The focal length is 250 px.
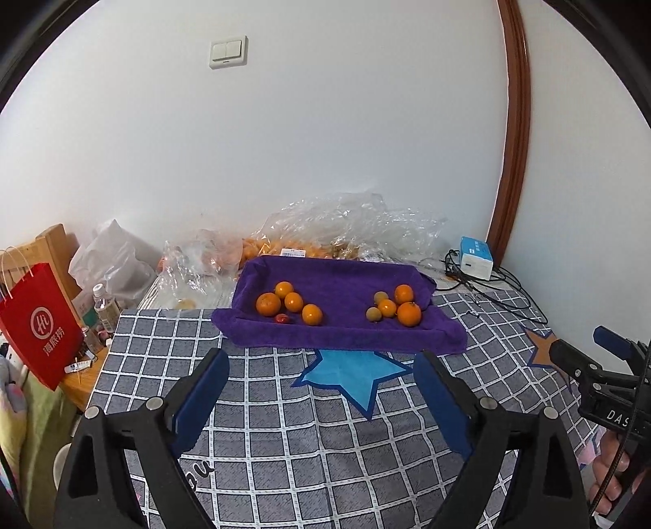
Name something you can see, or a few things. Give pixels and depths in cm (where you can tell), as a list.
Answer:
- red paper bag (37, 322)
- blue-white tissue pack (476, 256): 54.3 cm
- purple towel (338, 285): 50.2 cm
- small red fruit (282, 318): 38.3 cm

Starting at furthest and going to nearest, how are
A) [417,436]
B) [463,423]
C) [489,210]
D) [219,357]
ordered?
[489,210] → [417,436] → [219,357] → [463,423]

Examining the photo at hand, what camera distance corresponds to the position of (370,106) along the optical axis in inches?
18.97

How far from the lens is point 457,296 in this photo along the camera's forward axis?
1.572 feet

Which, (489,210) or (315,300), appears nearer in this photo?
(315,300)

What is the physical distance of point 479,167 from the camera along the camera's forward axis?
573 millimetres

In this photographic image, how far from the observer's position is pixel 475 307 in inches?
17.89

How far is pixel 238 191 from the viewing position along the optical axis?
565 millimetres

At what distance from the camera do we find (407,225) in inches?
22.49

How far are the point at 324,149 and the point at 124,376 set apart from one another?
60.5 cm

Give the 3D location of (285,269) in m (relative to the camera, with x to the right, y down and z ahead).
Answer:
(-0.075, -0.028, 0.515)

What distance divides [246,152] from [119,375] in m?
0.529

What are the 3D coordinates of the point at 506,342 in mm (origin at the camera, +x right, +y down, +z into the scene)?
(345, 112, 365)

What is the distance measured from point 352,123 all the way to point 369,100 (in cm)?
7.7

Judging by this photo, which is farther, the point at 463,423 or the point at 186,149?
the point at 186,149

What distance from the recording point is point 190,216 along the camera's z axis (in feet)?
1.900

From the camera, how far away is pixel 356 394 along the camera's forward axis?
30.1 cm

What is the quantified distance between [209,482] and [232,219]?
1.871 feet
